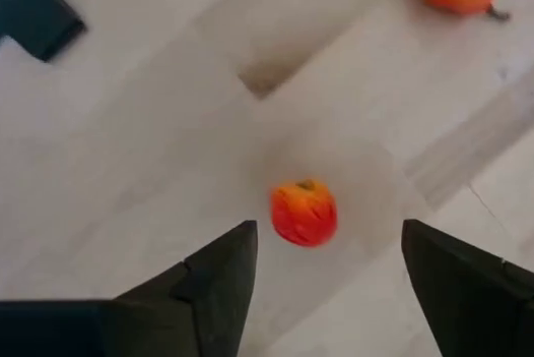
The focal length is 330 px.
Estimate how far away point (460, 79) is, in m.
0.155
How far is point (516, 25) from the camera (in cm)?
15.3
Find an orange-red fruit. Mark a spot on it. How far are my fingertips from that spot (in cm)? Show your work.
Where the fingertips would meet: at (329, 231), depth ≈ 10.9 cm
Orange-red fruit: at (304, 212), depth ≈ 13.3 cm
Forward = object depth - fingertip depth = 13.3 - 10.9 = 2.4 cm
Right of the fingertips ≈ -0.8 cm
Down from the fingertips ≈ -0.4 cm
Straight-line distance = √(forward² + right² + down²) = √(2.4² + (-0.8)² + (-0.4)²) = 2.6 cm
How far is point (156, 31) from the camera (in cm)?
14.6
